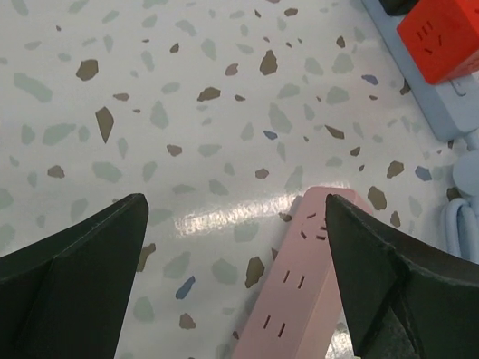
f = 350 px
(1) Pushing the red cube socket located at (x=473, y=14) in a straight line until it touches the pink power strip located at (x=292, y=322): which way does the red cube socket located at (x=473, y=14) travel in the camera's view, left or right? Return JSON.
Solution: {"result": "left"}
(2) Once the picture is rotated 180 degrees, which would have the larger top-origin y pixel value, the pink power strip located at (x=292, y=322) or the red cube socket located at (x=473, y=14)? Return JSON.
Solution: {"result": "the red cube socket"}
(3) If the pink power strip located at (x=292, y=322) stays put and the red cube socket located at (x=473, y=14) is nudged sideways toward it, is the red cube socket located at (x=473, y=14) nudged left or right? Return JSON.
Solution: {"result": "left"}
